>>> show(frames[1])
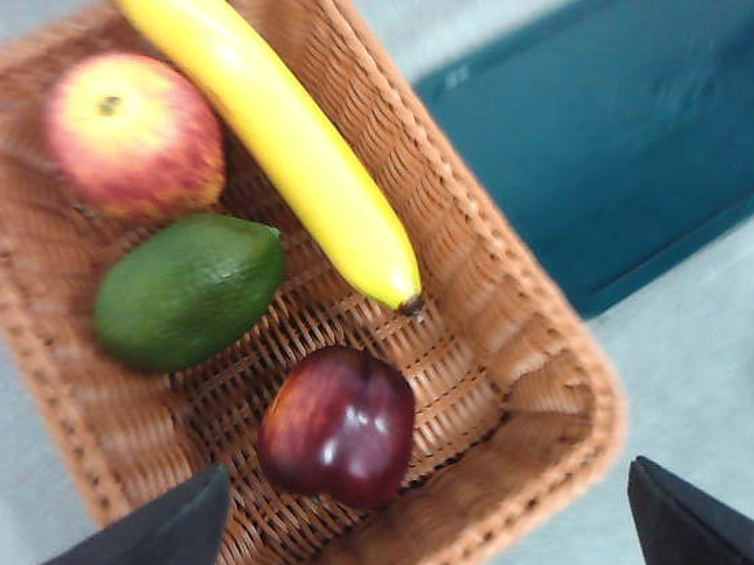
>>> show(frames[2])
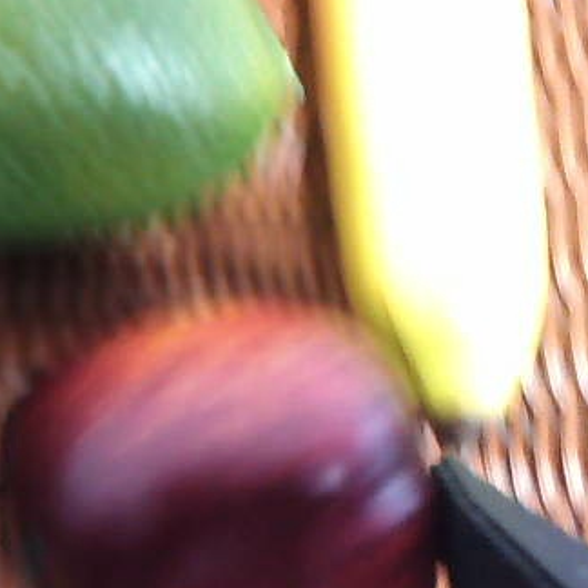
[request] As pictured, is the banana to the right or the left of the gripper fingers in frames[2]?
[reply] Right
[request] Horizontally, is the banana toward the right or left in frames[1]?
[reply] Left
